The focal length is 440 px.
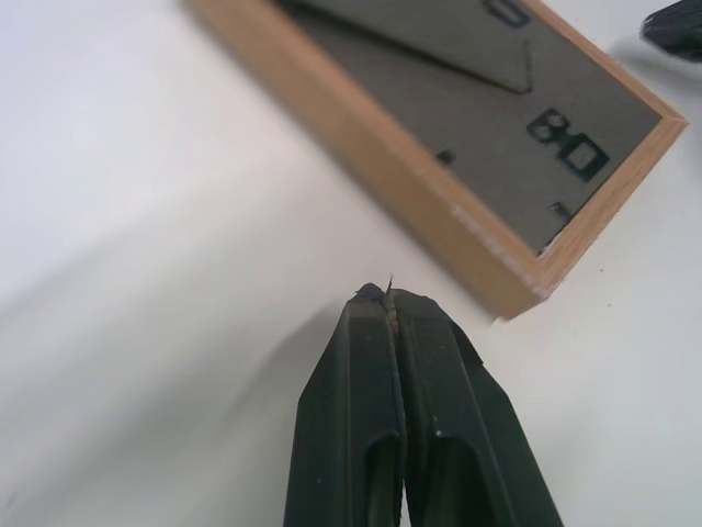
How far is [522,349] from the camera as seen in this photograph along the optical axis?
133mm

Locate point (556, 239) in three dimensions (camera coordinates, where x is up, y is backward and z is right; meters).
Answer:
(0.008, -0.122, 0.059)

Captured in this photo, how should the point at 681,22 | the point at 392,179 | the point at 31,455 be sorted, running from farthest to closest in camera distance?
the point at 681,22 > the point at 392,179 > the point at 31,455

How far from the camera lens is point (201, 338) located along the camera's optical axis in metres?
0.111

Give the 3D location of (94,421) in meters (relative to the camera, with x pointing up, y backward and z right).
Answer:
(-0.035, -0.099, -0.058)

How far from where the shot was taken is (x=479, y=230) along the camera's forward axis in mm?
116

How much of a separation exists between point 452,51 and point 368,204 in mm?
59

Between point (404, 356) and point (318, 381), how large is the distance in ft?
0.046

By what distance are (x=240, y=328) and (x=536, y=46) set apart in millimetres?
150

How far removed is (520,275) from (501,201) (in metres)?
0.022

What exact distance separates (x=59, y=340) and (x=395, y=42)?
0.419 feet

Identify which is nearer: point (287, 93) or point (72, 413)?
point (72, 413)

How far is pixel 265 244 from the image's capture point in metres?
0.126

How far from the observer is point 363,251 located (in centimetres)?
13.3

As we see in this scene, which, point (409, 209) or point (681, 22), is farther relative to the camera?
point (681, 22)

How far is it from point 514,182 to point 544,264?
2.7 cm

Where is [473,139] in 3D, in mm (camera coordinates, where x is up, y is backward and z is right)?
(39, -130, 38)

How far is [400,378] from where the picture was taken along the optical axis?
2.64 inches

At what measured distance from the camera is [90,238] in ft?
0.379

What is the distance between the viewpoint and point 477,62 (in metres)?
0.146

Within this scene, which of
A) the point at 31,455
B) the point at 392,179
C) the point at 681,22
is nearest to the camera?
the point at 31,455

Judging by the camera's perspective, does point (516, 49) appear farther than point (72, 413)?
Yes

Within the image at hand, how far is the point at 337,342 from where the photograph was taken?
0.074 metres
